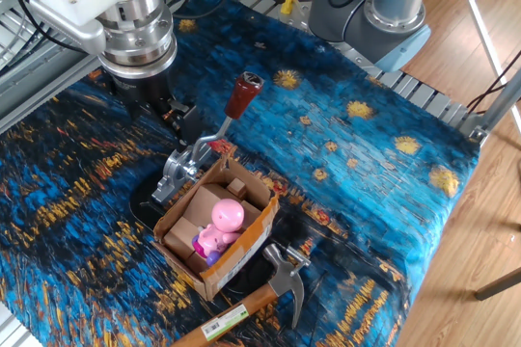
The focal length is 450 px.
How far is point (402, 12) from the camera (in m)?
0.794
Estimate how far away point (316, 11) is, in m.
0.955
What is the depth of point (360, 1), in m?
0.891
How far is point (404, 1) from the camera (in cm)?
77.3
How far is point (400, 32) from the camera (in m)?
0.829
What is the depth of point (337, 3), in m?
0.907
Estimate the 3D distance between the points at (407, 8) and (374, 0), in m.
0.063
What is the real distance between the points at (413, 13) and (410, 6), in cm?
2.4
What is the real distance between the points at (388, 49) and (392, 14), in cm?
7.6
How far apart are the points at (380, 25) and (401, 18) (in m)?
0.040
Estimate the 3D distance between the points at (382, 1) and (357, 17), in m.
0.097
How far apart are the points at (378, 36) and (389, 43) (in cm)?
2.6
